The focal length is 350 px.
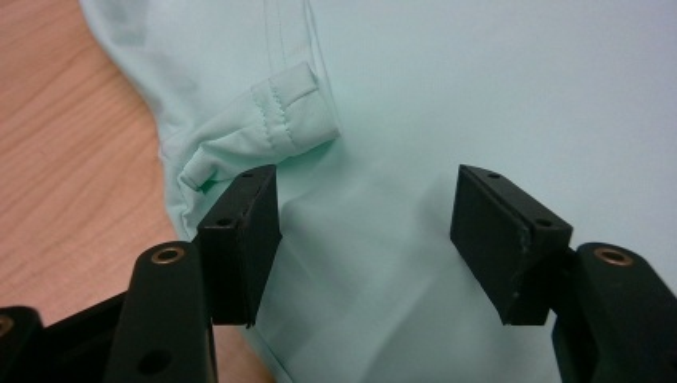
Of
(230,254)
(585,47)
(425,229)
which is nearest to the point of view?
(230,254)

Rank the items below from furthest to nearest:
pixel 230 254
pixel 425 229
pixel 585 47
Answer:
pixel 585 47 > pixel 425 229 > pixel 230 254

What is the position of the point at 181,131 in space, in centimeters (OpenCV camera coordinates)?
(-4.9, -1.9, 10.9)

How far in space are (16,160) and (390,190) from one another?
0.423 feet

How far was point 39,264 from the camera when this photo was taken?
0.336 ft

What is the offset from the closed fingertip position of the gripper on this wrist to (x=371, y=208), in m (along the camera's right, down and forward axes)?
(-0.001, -0.002, -0.014)

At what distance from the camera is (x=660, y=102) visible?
0.129 meters

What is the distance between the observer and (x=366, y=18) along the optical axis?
0.150 metres

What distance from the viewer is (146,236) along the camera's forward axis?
10.6 cm

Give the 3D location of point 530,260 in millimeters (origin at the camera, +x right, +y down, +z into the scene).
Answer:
(40, 14, 71)

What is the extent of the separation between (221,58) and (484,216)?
0.113 m

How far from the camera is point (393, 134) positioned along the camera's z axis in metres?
0.113

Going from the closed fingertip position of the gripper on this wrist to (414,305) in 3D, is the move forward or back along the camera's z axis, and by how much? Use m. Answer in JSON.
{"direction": "back", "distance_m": 0.027}

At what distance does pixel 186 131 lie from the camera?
109 mm

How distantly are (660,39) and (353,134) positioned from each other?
0.141m

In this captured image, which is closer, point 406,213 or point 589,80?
point 406,213

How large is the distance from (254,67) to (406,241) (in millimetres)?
87

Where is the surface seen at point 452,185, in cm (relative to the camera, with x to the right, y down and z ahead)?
(3.4, -0.1, 10.1)

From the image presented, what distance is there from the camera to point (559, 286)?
0.071 meters

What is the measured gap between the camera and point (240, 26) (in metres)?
0.145

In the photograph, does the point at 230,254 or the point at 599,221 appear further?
the point at 599,221

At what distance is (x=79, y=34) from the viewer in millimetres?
150

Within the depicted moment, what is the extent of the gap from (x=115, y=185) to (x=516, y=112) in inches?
5.43

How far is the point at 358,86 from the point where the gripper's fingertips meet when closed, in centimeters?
4.7

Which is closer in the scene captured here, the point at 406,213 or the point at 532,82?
the point at 406,213

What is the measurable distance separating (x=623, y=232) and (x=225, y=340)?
12.1 cm

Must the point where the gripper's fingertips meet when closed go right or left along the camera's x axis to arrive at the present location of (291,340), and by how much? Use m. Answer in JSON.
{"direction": "left", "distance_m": 0.022}
